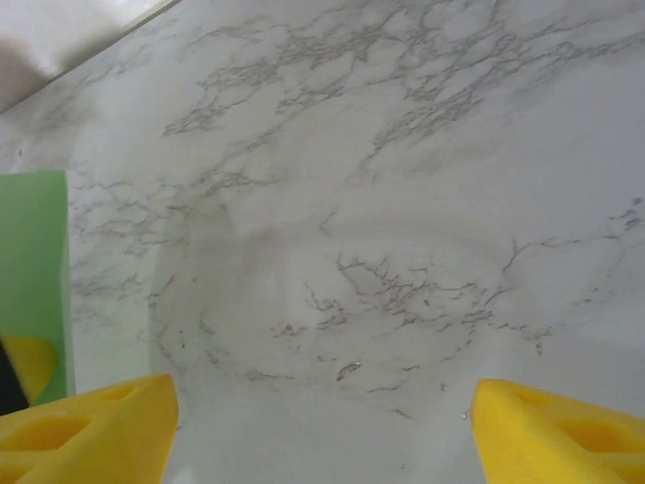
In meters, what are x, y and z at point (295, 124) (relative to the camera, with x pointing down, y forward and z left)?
(-0.086, 0.281, 0.019)

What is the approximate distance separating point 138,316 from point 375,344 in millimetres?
178

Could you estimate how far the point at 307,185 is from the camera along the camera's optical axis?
259 millimetres

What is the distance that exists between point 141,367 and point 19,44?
1.344 feet

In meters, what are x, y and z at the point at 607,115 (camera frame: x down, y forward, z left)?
(-0.065, 0.195, -0.142)

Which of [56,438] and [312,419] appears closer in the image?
[56,438]

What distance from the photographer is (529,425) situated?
0.069m

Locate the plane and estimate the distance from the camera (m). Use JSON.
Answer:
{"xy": [35, 273], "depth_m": 0.216}

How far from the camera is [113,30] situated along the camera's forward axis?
438 mm

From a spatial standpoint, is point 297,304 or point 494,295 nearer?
point 494,295

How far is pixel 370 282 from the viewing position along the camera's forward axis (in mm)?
219

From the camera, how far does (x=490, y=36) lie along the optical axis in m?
0.239

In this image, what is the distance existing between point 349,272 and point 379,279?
0.019 metres

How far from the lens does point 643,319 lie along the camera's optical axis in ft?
0.534

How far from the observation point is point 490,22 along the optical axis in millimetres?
242

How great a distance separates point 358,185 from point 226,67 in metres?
0.183

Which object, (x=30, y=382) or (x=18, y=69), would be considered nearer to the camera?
(x=30, y=382)

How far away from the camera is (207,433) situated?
0.230 meters
